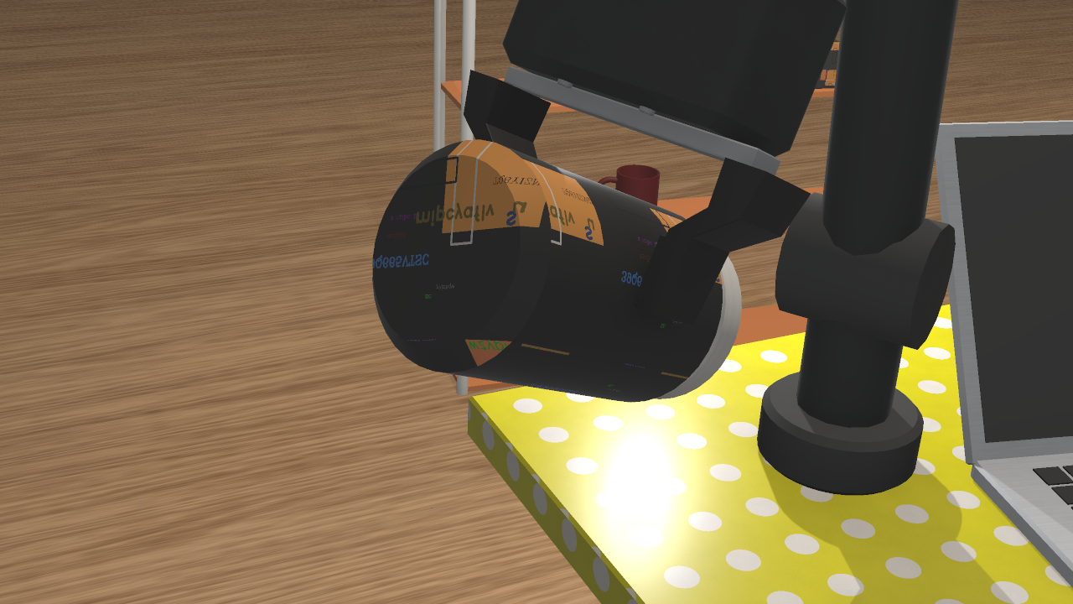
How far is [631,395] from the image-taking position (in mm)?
420

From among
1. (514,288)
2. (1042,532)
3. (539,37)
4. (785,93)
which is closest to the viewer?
(514,288)

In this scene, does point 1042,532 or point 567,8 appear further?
point 1042,532

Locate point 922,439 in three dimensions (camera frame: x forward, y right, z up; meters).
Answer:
(0.772, 0.235, -0.083)

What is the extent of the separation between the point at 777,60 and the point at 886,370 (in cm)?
37.2

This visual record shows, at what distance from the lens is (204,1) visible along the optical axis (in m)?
4.53

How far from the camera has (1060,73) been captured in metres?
4.10

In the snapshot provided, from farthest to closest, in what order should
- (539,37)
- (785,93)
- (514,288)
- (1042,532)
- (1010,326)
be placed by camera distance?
(1010,326) → (1042,532) → (539,37) → (785,93) → (514,288)

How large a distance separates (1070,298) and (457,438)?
1267 millimetres

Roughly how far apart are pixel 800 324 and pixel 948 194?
1.59 metres

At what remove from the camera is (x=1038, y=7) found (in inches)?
198.69

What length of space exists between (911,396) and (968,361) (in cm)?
9.0

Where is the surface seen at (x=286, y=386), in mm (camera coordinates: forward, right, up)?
(2044, -403, -136)

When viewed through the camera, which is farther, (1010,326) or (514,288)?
(1010,326)

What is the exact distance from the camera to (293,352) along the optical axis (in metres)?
2.15

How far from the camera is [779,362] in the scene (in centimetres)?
85.5

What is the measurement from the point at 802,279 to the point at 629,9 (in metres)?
0.33

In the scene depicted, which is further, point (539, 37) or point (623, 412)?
point (623, 412)

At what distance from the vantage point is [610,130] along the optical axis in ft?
10.99

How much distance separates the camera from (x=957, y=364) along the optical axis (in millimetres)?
739

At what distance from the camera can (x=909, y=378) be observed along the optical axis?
0.84 meters

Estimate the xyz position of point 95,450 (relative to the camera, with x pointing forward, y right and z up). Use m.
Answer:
(1.851, -0.642, -0.216)

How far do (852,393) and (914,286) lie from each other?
0.260ft
